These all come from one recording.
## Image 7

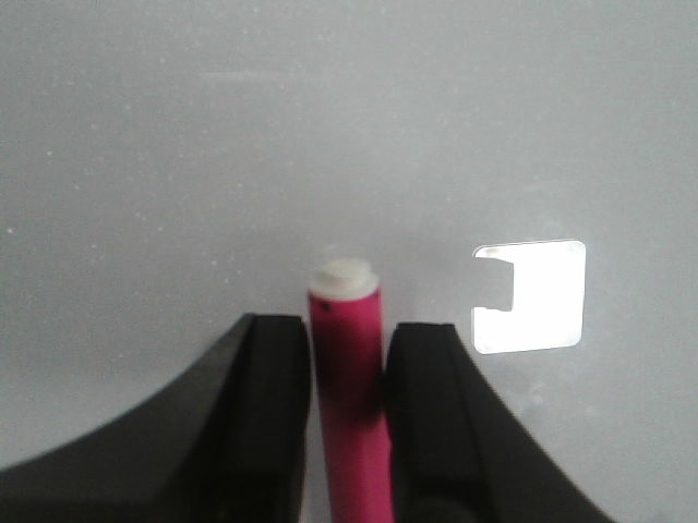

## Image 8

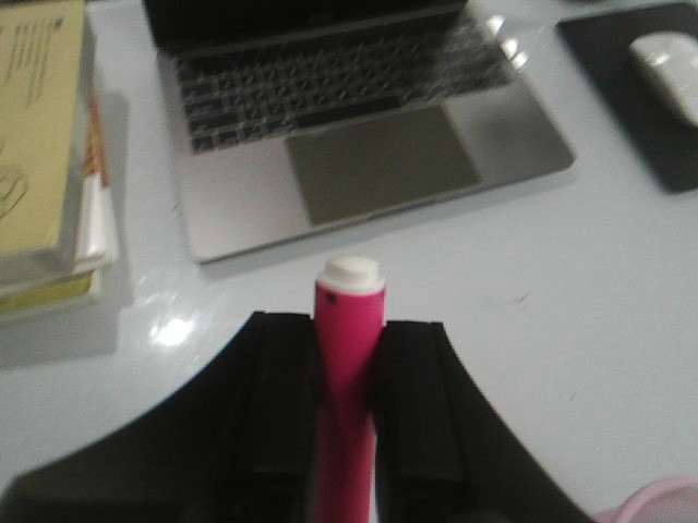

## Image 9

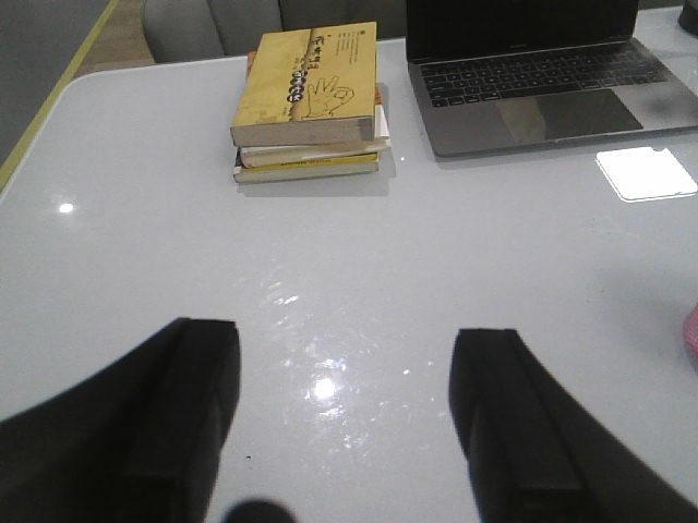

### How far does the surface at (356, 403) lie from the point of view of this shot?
Roughly 38.4 centimetres.

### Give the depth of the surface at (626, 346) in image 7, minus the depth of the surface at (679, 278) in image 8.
-25.7 centimetres.

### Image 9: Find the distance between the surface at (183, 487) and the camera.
Roughly 7.5 centimetres.

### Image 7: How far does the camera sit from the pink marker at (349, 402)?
Roughly 11.0 centimetres.

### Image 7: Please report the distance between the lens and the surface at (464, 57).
Roughly 11.4 centimetres.

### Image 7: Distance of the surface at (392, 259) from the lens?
Roughly 12.3 centimetres.

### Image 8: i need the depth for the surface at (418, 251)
Roughly 39.1 centimetres.

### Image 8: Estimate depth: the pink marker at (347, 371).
Roughly 10.9 centimetres.

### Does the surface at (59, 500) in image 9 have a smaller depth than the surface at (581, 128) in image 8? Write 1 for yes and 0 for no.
1

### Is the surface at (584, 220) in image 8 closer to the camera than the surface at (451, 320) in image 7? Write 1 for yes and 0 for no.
0

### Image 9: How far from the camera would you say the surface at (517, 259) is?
Roughly 46.9 centimetres.

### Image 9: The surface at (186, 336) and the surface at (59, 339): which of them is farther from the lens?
The surface at (59, 339).

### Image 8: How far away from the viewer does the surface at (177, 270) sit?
Roughly 37.3 centimetres.

